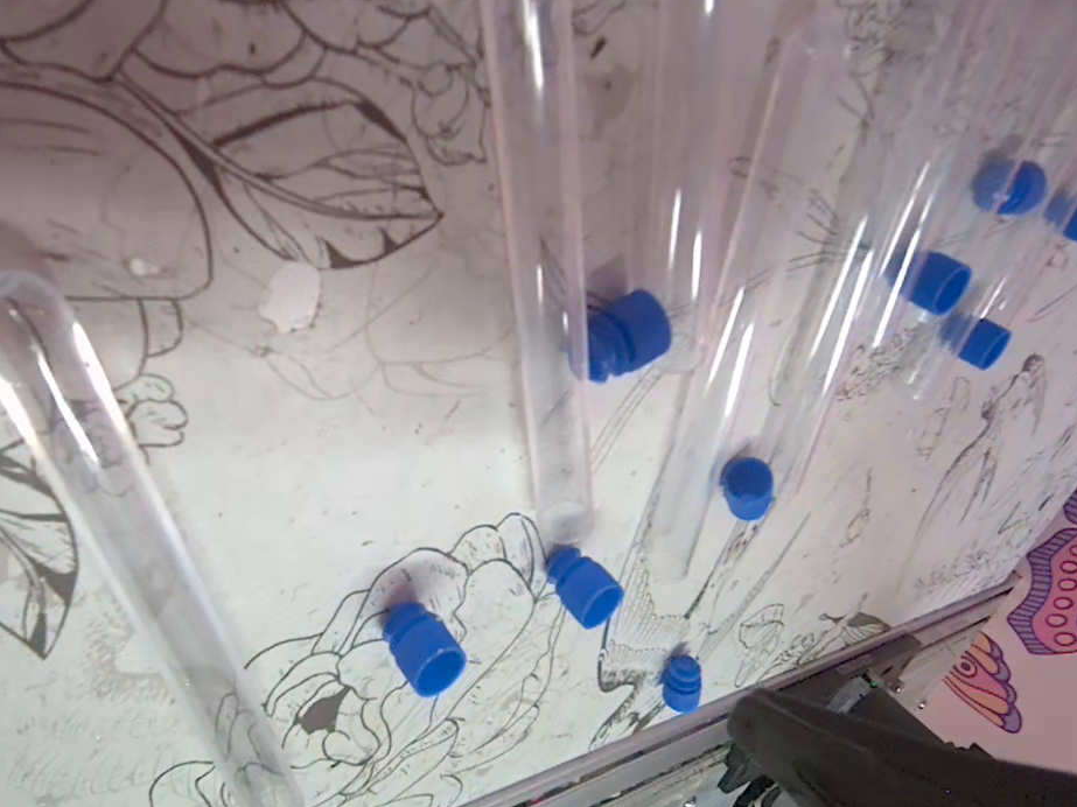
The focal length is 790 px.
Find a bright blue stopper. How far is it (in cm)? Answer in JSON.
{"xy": [426, 650], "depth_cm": 19.1}
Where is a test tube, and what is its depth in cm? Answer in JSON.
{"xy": [21, 329], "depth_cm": 11.4}
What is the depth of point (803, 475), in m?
0.300
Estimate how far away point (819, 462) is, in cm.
30.5
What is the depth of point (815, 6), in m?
0.169
